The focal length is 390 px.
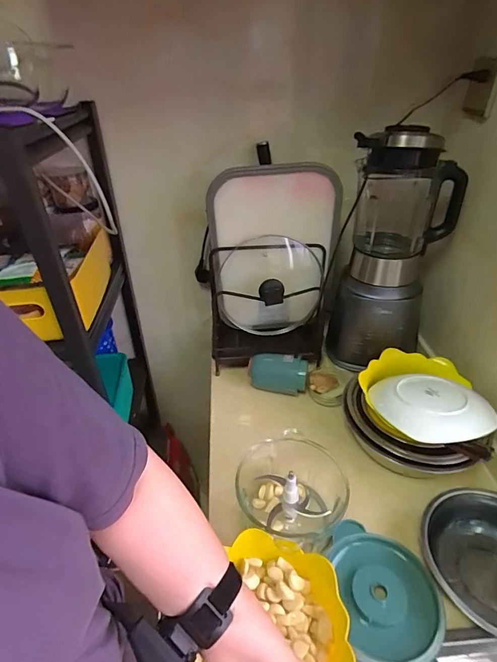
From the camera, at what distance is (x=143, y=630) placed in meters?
0.336

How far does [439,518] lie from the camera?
0.639m

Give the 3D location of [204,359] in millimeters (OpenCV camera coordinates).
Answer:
(-127, 84, 1120)

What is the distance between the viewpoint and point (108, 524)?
1.088 feet

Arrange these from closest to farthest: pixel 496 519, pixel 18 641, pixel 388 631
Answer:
pixel 18 641 < pixel 388 631 < pixel 496 519

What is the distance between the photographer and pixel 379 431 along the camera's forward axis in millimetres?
693

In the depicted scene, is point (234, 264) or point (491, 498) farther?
point (234, 264)

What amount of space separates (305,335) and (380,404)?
0.993 feet

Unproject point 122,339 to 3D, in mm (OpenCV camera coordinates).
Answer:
(-369, 24, 1129)

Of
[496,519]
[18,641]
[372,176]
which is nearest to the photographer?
[18,641]

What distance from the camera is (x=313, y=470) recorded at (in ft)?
2.446

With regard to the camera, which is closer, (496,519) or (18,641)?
(18,641)

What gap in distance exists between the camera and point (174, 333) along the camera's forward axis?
3.630 feet

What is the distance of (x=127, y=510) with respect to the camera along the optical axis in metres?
0.338

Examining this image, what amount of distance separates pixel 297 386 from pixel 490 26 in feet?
2.505

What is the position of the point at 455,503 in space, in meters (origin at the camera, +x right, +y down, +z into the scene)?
(0.343, 0.286, 0.638)

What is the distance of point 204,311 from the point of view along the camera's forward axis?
41.37 inches

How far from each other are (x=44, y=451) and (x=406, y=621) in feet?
1.804

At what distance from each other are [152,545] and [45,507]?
12.1 cm

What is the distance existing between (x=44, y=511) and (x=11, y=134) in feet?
1.522

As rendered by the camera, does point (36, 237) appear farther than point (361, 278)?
No

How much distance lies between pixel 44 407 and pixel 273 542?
41.5 centimetres

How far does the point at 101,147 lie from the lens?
0.819m
